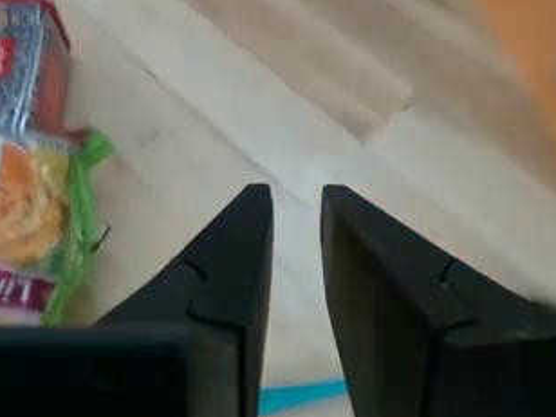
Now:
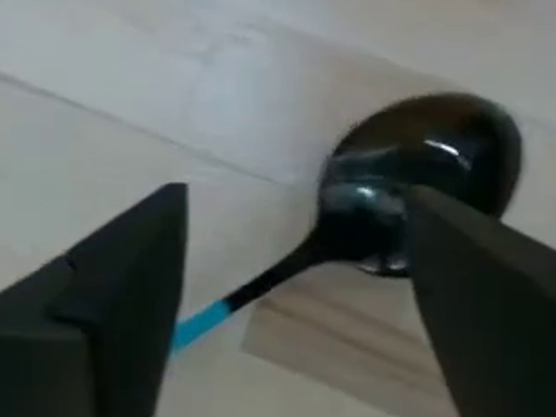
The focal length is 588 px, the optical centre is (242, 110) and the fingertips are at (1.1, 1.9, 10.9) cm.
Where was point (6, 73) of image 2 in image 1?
[297, 196]
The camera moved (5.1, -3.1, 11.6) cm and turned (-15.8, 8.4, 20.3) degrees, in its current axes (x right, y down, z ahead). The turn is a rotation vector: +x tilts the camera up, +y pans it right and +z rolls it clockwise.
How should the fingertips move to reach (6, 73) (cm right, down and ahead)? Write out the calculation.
In image 1: (297, 196)
Lens distortion: small
Corrected for the turn = (297, 196) rotated by (15.8, -8.4, -20.3) degrees = (210, 27)
Shift in x = 210 - 6 = 204 px
Pixels from centre = 210 - 242 = -32 px
Depth = (focal length · move right - pixels from centre · move ahead) / shift = (588 · 5.1 - (-32) · 11.6) / 204 = (2998.8 - (-371.2)) / 204 = 3370 / 204 = 16.5 cm
Right of the camera = (x - centre x) · depth / focal length = (6 - 242) · 16.5 / 588 = -6.6 cm
Down from the camera = (y - centre y) · depth / focal length = (73 - 110) · 16.5 / 588 = -1.0 cm
From the fingertips = (right, down, depth) - fingertips = (-6.6, -1.0, 16.5) - (1.1, 1.9, 10.9) = (-7.7, -2.9, 5.6) cm
Between the fingers? no
